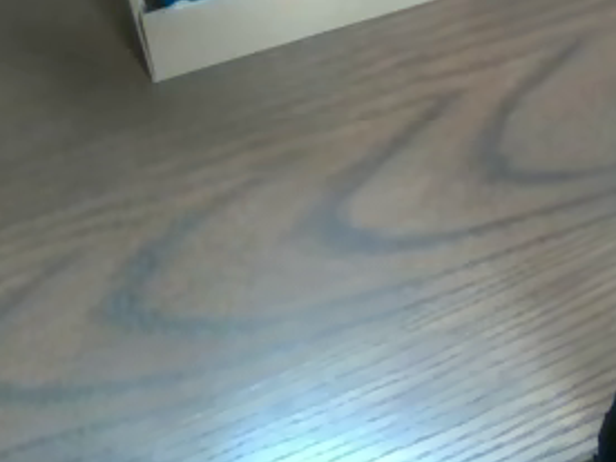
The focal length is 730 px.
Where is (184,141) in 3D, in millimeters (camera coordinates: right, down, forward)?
(-65, -47, 373)

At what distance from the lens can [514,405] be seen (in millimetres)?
383

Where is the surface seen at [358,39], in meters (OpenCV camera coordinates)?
(0.027, -0.105, 0.390)

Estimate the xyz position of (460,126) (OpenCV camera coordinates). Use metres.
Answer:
(0.082, -0.057, 0.393)

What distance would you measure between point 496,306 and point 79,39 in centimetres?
26.0

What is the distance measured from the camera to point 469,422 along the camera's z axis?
0.380 metres

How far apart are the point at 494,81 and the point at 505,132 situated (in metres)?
0.029

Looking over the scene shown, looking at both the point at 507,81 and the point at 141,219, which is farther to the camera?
the point at 507,81

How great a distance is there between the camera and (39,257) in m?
0.358

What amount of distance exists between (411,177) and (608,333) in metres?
0.130

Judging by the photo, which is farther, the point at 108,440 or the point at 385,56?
the point at 385,56

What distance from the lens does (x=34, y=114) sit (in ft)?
1.193

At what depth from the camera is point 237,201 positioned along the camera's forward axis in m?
0.374

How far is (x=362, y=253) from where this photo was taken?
0.380 meters

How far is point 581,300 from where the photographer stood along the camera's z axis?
0.393 metres

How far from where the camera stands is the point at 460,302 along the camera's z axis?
0.385 metres

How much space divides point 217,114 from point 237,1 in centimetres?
9.2

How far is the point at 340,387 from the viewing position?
1.222ft

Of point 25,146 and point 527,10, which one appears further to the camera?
point 527,10

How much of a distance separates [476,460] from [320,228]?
139mm
